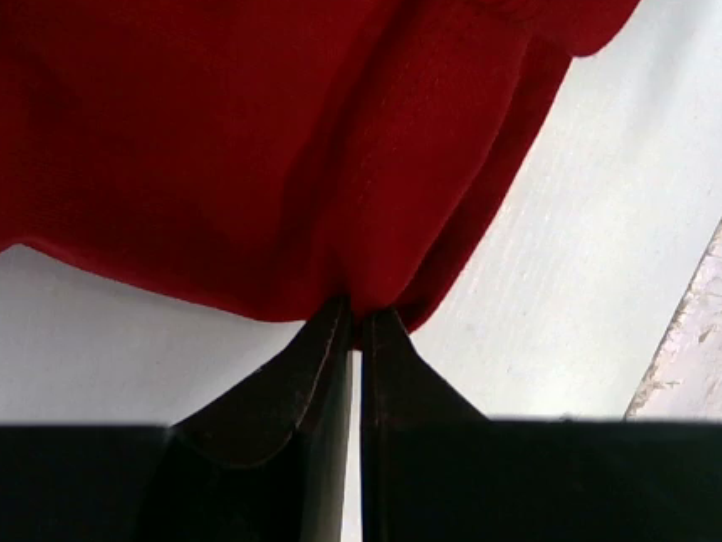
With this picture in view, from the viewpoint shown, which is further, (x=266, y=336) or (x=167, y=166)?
(x=266, y=336)

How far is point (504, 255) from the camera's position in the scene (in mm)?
192

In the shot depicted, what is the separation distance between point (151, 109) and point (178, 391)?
0.218 ft

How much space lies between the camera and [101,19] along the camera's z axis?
114 millimetres

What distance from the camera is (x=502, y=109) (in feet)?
0.48

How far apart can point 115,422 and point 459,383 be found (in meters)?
0.10

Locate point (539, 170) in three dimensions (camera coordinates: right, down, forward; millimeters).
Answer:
(51, -29, 185)

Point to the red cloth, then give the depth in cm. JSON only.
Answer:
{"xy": [192, 79], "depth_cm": 12.6}

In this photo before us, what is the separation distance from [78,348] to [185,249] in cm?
3.0

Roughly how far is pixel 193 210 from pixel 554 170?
105mm

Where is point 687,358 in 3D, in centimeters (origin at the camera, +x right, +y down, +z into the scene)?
(14.0, 3.7, 27.7)

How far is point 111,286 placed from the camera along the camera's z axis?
0.449ft

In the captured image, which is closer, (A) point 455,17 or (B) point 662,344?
(A) point 455,17

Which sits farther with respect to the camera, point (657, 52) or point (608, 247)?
point (608, 247)

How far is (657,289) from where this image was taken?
0.24 m

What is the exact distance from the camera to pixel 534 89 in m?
0.15

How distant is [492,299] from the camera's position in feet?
0.65

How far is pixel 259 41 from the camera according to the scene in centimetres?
12.8
